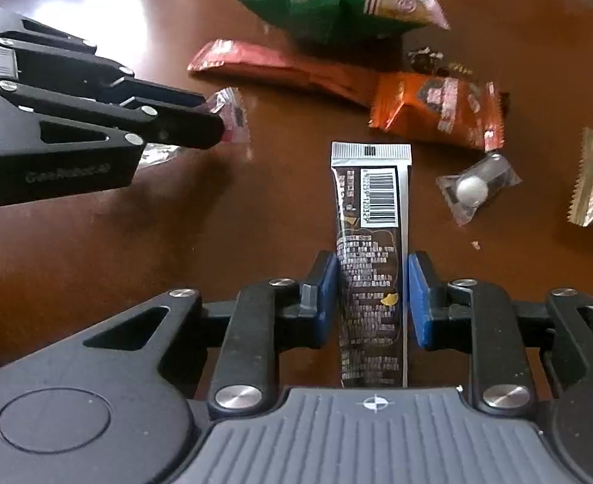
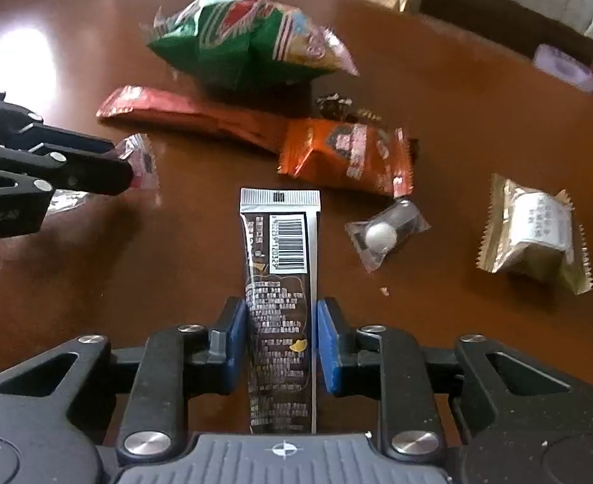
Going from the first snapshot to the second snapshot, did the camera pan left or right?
Right.

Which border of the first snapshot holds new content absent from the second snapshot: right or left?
Left.

